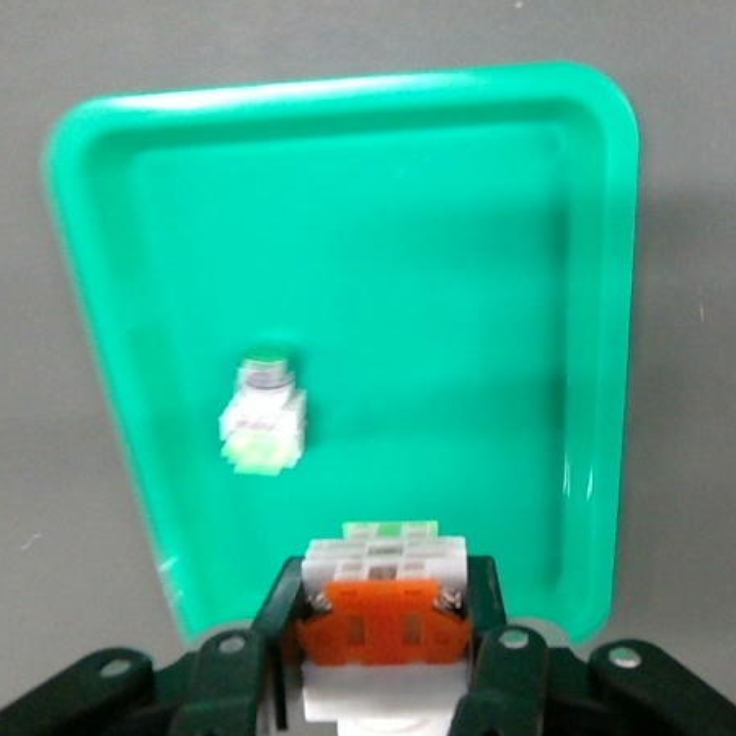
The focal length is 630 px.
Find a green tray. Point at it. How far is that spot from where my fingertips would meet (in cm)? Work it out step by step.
Where the fingertips would meet: at (391, 619), depth ~ 16.4 cm
Green tray: at (420, 234), depth ~ 31.7 cm
Forward = object depth - fingertip depth = 31.7 - 16.4 = 15.3 cm
Right of the fingertips ~ 0.5 cm
Down from the fingertips ~ -13.6 cm
Total distance = sqrt(forward**2 + right**2 + down**2) = sqrt(15.3**2 + 0.5**2 + (-13.6)**2) = 20.5 cm
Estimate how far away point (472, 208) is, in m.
0.31
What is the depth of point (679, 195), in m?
0.31
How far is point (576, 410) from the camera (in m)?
0.35
